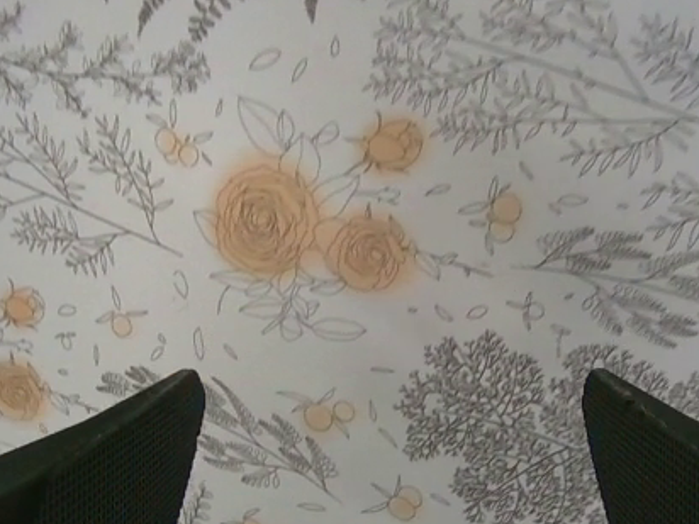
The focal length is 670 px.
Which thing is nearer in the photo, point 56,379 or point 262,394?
point 262,394

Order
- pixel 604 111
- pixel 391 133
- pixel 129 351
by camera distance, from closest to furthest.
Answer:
pixel 604 111
pixel 391 133
pixel 129 351

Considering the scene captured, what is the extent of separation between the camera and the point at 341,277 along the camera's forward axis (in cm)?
24.6

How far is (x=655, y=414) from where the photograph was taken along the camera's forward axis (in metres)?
0.108

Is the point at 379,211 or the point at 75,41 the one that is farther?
the point at 75,41

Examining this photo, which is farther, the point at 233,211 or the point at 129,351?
the point at 129,351

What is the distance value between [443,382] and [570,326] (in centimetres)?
5.0

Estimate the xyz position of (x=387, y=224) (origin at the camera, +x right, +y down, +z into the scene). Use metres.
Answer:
(0.014, -0.013, 0.239)

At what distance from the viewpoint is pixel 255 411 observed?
265 millimetres

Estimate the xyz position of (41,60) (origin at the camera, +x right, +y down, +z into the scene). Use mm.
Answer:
(-118, -78, 269)

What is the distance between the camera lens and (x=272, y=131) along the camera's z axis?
0.246 metres

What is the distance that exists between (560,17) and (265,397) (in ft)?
0.567

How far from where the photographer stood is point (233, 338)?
0.263 meters

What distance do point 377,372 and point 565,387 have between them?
0.069 meters

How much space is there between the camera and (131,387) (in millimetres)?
280

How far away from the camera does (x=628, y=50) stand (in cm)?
20.8

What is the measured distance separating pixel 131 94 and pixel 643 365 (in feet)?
0.692

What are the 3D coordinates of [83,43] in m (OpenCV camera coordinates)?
(-0.100, -0.082, 0.263)

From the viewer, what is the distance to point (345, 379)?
0.826 ft

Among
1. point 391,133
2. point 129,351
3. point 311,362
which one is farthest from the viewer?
point 129,351

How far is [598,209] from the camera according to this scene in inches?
8.55

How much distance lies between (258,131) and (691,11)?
14.9 centimetres
